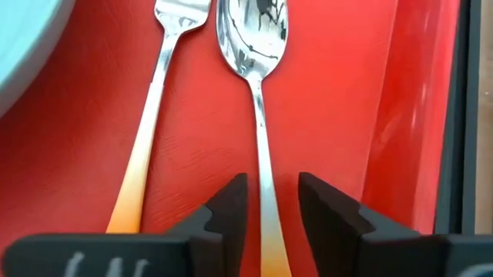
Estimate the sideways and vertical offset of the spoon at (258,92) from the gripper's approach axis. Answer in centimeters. The gripper should go 0.6 cm left and 3.5 cm up.
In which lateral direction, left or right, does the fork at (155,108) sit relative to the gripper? My answer: left.
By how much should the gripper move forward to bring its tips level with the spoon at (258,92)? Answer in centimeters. 2.0 cm along the approach axis.
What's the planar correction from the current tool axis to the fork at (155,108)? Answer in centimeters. To line the gripper up with the fork at (155,108) in its own frame, it should move 5.0 cm left and 3.0 cm up.
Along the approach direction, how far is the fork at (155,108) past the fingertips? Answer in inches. Around 0.3 in forward.
